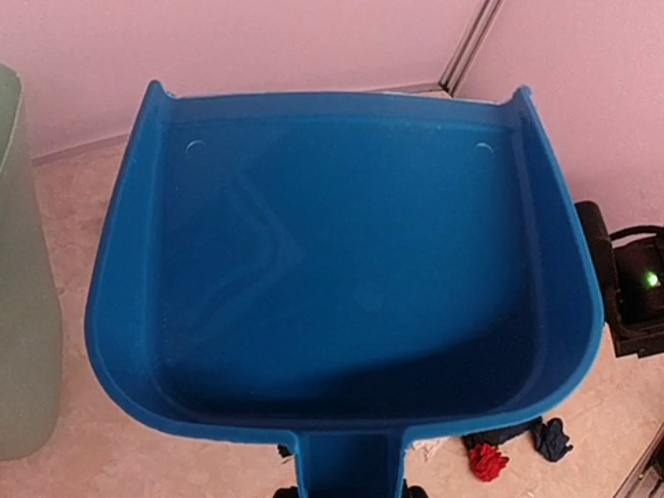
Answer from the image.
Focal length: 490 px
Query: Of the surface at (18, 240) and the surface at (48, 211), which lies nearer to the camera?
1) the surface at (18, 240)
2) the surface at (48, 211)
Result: 1)
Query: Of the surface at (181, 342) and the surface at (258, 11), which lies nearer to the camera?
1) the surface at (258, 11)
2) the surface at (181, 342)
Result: 2)
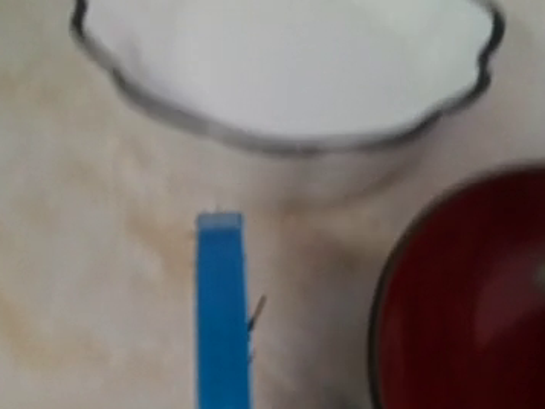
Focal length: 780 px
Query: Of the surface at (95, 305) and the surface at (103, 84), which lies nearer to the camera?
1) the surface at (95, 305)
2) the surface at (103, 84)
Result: 1)
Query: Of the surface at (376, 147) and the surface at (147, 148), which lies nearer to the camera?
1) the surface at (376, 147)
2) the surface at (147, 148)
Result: 1)
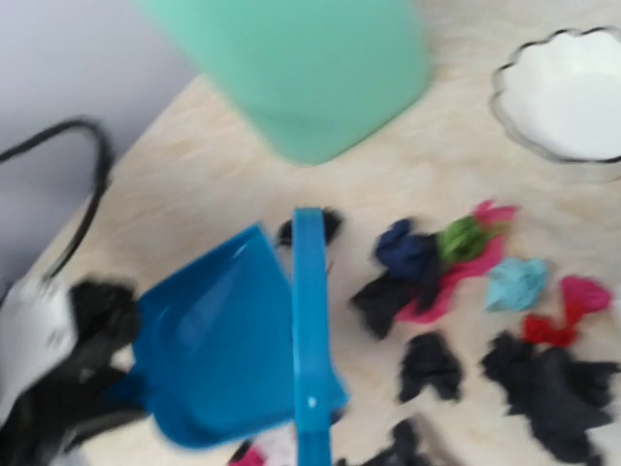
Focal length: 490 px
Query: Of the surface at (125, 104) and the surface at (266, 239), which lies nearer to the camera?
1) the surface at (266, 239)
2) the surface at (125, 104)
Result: 1)
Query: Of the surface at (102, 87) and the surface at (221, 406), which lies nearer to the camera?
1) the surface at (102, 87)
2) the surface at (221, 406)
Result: 2)
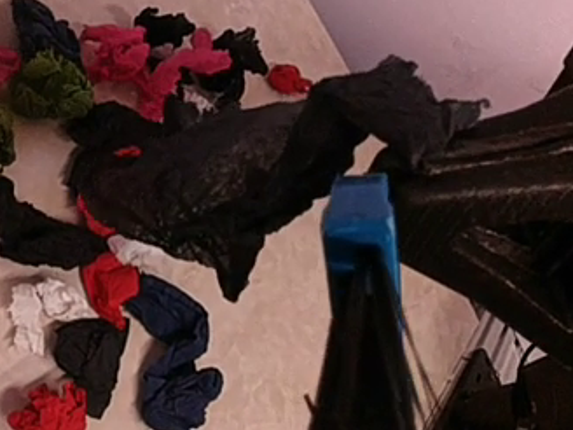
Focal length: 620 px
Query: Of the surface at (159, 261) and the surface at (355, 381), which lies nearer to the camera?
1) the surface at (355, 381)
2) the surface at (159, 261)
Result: 1)
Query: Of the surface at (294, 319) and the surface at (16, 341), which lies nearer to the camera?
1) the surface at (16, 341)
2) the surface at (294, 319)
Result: 1)
